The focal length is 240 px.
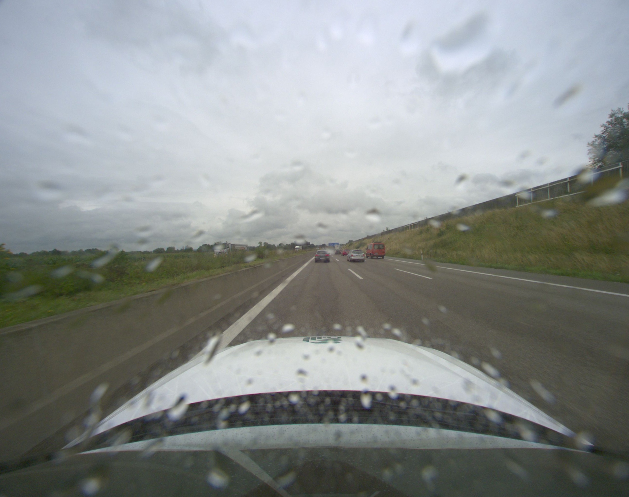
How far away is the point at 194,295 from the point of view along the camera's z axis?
4434 mm

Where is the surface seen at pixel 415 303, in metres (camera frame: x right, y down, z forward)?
(2.64, 1.53, 6.45)

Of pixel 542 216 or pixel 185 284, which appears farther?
pixel 542 216

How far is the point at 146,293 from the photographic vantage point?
342 centimetres

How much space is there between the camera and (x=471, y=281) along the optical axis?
35.3 feet

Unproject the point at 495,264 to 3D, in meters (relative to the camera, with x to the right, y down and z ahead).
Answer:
(15.78, 1.49, 20.98)

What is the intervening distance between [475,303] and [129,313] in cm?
751

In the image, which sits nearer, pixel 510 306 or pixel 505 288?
pixel 510 306

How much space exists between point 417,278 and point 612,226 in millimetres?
15116

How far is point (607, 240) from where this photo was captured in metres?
14.7

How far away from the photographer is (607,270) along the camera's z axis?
13011 mm

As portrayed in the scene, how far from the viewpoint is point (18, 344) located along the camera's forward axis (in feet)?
6.16

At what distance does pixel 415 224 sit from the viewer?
211 ft

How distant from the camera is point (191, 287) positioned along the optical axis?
436 centimetres

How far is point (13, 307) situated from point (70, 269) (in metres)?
1.65

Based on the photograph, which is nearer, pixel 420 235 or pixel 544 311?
pixel 544 311

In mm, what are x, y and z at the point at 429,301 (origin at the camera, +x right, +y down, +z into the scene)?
(3160, 1537, 6708)

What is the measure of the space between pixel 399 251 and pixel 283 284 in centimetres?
4499

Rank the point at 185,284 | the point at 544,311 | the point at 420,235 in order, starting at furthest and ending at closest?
the point at 420,235 → the point at 544,311 → the point at 185,284

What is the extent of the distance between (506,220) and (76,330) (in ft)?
117

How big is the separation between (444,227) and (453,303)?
41738mm

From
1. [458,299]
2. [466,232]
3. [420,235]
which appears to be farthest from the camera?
[420,235]

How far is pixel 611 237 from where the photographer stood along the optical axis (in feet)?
48.5
